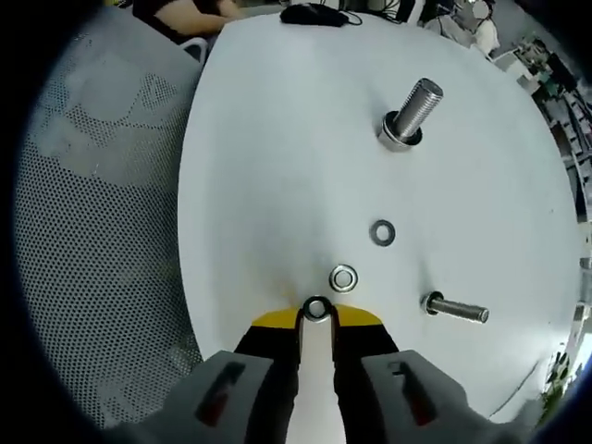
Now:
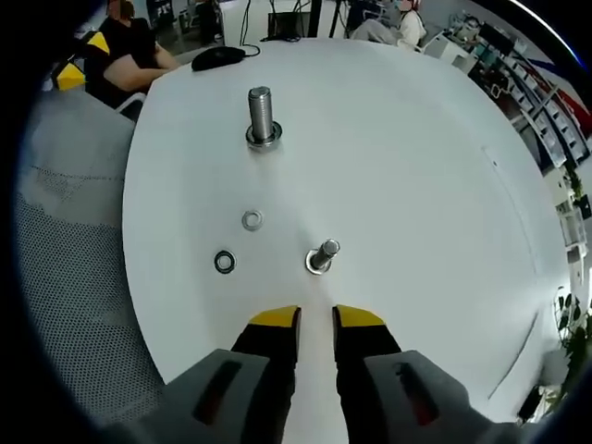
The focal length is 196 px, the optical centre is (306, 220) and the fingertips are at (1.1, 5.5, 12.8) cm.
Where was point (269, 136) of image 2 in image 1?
[410, 136]
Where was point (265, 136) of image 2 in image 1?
[403, 133]
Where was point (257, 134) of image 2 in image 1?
[398, 129]
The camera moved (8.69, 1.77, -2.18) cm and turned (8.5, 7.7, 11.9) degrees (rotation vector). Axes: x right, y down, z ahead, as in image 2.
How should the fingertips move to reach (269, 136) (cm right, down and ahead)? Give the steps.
Same point in image 1: (410, 136)
Lens distortion: too large to triangulate
Estimated depth: about 17.5 cm
Right of the camera: about -3.5 cm
Down from the camera: about -8.2 cm
Offset = (right, down, depth) - fingertips = (-3.5, -8.2, 17.5) - (1.1, 5.5, 12.8) = (-4.6, -13.7, 4.7) cm
Is that point where the fingertips would close? no
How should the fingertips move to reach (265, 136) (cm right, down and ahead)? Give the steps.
Same point in image 1: (403, 133)
Lens distortion: too large to triangulate
Estimated depth: about 17.2 cm
Right of the camera: about -3.9 cm
Down from the camera: about -8.1 cm
Offset = (right, down, depth) - fingertips = (-3.9, -8.1, 17.2) - (1.1, 5.5, 12.8) = (-5.0, -13.6, 4.4) cm
Is that point where the fingertips would close? no
